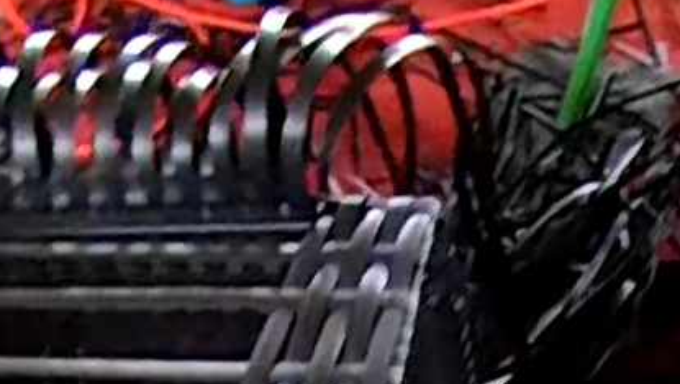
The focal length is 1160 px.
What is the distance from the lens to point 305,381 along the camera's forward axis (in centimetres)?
39.6

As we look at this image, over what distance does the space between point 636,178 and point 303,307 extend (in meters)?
0.734

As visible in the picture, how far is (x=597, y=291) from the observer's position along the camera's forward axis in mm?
991

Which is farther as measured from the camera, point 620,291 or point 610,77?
point 610,77

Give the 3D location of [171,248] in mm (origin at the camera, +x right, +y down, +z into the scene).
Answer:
(-68, 23, 470)

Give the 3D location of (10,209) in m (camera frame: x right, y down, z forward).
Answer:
(-0.143, 0.008, 0.512)

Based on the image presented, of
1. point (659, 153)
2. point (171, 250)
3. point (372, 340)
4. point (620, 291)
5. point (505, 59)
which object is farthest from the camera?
point (505, 59)

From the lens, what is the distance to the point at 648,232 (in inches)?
41.30

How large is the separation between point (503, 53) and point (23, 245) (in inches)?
35.83

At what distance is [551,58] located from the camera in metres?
1.309

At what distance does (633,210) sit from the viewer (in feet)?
3.506

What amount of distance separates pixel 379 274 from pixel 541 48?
942mm

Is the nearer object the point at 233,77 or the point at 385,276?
the point at 385,276

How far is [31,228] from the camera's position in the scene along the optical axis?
1.640 feet

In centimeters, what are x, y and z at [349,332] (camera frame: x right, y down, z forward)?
(0.3, 4.9, 41.1)

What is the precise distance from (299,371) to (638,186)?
74.4 centimetres

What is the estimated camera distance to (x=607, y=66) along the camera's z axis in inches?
49.86

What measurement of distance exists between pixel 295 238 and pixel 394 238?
1.75 inches

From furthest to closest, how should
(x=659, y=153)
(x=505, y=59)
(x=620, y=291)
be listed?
(x=505, y=59) → (x=659, y=153) → (x=620, y=291)

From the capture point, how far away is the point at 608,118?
1.202 metres

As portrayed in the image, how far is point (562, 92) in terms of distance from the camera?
1.247m

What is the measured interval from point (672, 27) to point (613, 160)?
0.253 m

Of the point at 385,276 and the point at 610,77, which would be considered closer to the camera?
the point at 385,276
